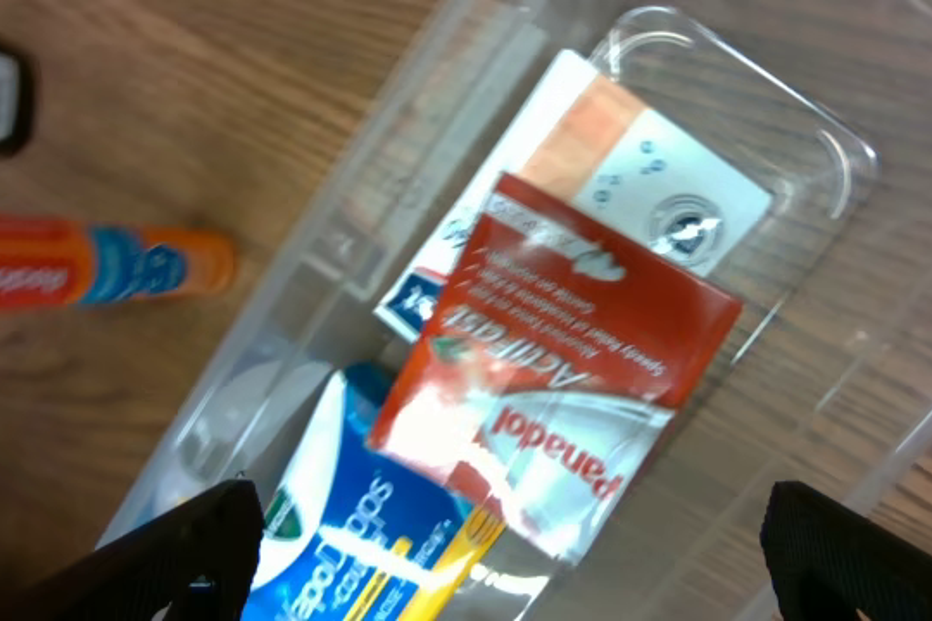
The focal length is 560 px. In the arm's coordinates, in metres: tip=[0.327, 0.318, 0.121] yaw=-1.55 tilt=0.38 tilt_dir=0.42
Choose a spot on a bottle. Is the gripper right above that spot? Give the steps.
Bottle: at (35, 261)
Spot straight below the gripper: (537, 420)
Offset right in the image ≈ -0.143 m
Offset up in the image ≈ 0.043 m
Image right, in the arm's axes = (cos(yaw), sin(yaw)) = (cos(-1.55), sin(-1.55)) = (0.021, -1.000)
Image up, in the arm's axes = (-sin(yaw), cos(yaw)) = (1.000, 0.021)
Move = offset right × image right + offset up × image up = -0.143 × (0.021, -1.000) + 0.043 × (1.000, 0.021) = (0.040, 0.144) m
Goal = tip + move = (0.327, 0.318) + (0.040, 0.144) = (0.367, 0.462) m
Distance to move = √(0.040² + 0.144²) = 0.149 m
Lined up (within 0.02 m)? 0.149 ≥ 0.02, so no
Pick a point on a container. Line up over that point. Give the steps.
Container: at (867, 102)
Spot straight below the gripper: (537, 420)
Offset right in the image ≈ 0.109 m
Offset up in the image ≈ 0.100 m
Image right, in the arm's axes = (cos(yaw), sin(yaw)) = (cos(-1.55), sin(-1.55)) = (0.021, -1.000)
Image up, in the arm's axes = (-sin(yaw), cos(yaw)) = (1.000, 0.021)
Move = offset right × image right + offset up × image up = 0.109 × (0.021, -1.000) + 0.100 × (1.000, 0.021) = (0.102, -0.107) m
Goal = tip + move = (0.327, 0.318) + (0.102, -0.107) = (0.429, 0.211) m
Distance to move = √(0.102² + (-0.107)²) = 0.148 m
Lined up to begin with (within 0.02 m)? 0.148 ≥ 0.02, so no
